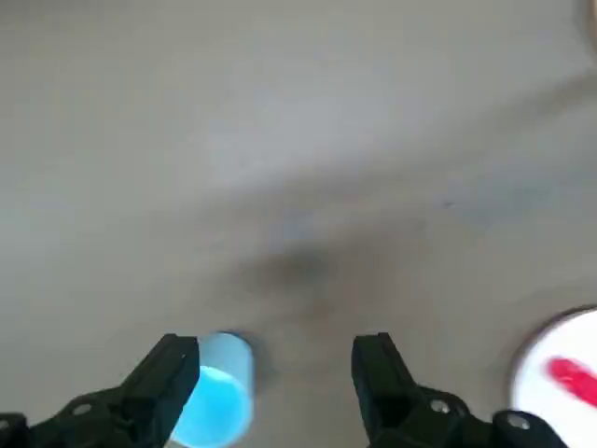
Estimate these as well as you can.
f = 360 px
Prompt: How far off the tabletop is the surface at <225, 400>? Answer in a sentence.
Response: Relative to the tabletop, the height of the surface at <225, 400> is 3.9 cm.

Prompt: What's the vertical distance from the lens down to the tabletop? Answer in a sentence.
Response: The camera is 34.6 cm above the tabletop.

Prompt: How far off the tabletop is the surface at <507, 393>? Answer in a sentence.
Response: Relative to the tabletop, the height of the surface at <507, 393> is 0.0 cm.

